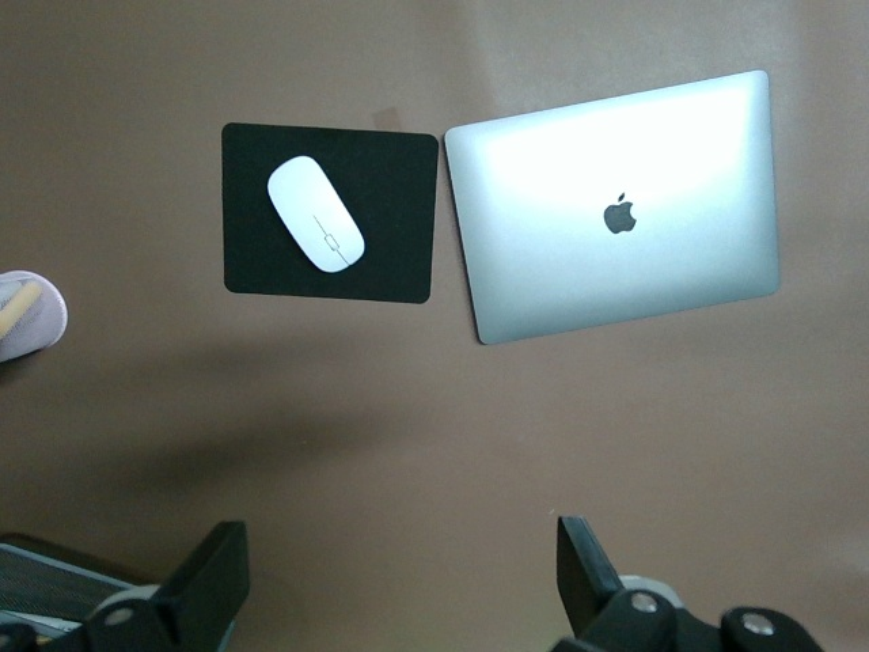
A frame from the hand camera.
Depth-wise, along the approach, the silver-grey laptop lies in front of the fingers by 35 cm.
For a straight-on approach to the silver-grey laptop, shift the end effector 18 cm to the right and 15 cm up.
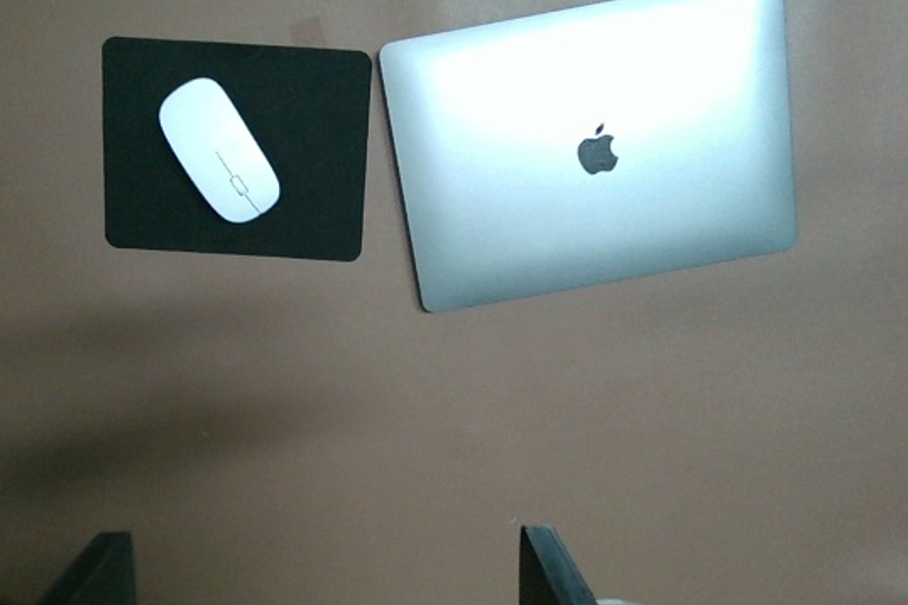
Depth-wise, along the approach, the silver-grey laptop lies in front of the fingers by 35 cm.
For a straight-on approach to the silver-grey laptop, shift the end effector 18 cm to the right and 15 cm up.
